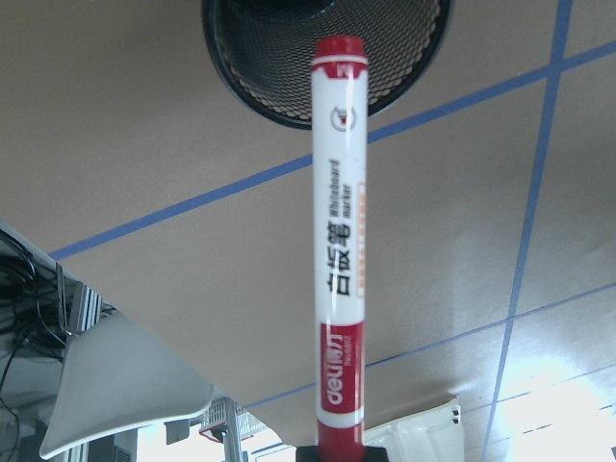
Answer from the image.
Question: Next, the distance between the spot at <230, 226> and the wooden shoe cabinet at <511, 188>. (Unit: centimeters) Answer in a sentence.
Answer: I'd need a view that shows the wooden shoe cabinet, and this one doesn't.

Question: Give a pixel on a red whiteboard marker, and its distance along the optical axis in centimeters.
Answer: <340, 241>, 11.9 cm

